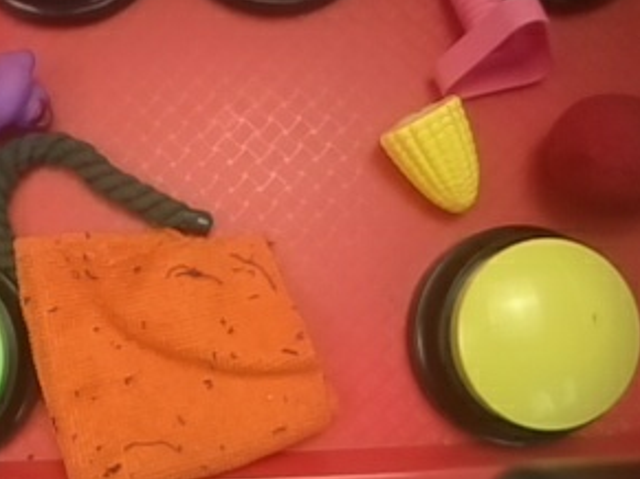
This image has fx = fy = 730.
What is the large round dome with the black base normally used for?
Pressing
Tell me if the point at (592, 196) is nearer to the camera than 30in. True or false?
true
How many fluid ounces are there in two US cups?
There are 16 US fluid ounces in two US cups.
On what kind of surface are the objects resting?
The objects are resting on a red surface with a faint crosshatched texture.
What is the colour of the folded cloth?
The folded cloth is orange with dark specks.
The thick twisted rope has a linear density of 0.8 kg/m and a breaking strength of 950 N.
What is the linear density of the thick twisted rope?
0.8 kg/m
